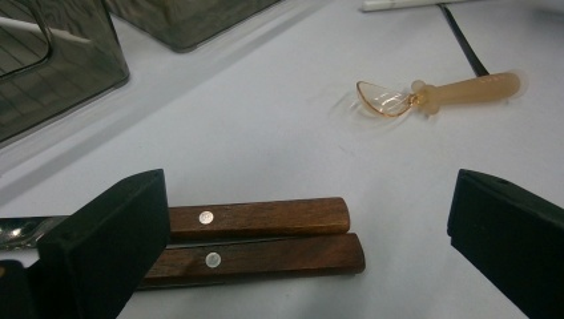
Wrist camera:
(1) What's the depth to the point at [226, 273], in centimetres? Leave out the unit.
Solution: 11.0
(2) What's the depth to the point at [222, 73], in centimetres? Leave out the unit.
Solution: 19.4
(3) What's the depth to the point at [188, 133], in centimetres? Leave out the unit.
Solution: 16.0
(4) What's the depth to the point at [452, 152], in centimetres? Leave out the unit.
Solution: 17.2
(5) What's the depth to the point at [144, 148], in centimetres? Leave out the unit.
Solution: 15.2
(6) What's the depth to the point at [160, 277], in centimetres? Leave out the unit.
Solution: 10.6
